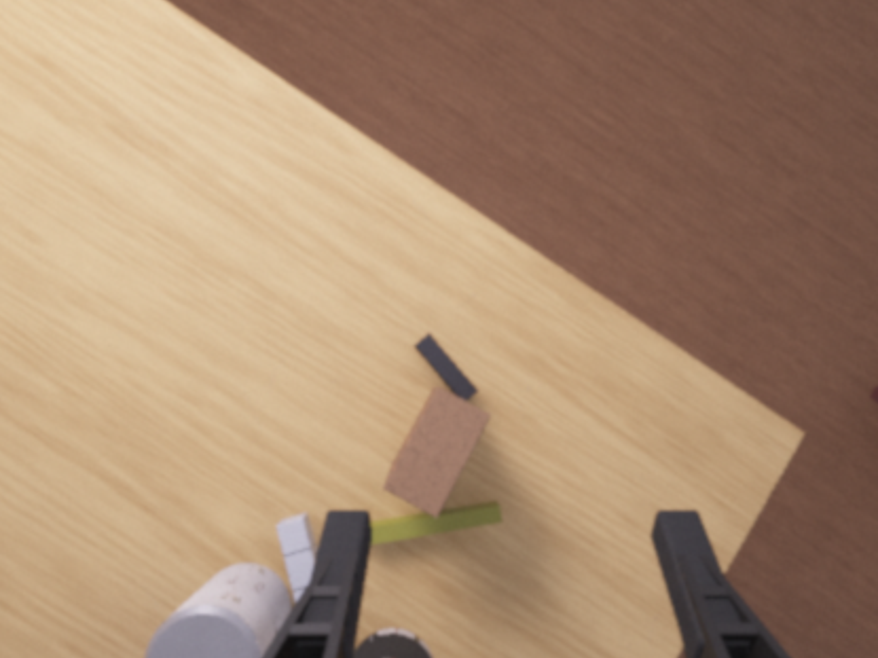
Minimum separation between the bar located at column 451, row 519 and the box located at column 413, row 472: 2.1 cm
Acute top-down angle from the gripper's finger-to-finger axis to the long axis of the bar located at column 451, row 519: 9 deg
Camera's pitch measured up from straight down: 6 deg
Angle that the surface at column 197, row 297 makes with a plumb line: 90 deg
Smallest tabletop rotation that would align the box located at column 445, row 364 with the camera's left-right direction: 50 deg
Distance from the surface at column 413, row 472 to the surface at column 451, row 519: 12.9 cm
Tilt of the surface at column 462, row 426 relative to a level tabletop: 0 deg
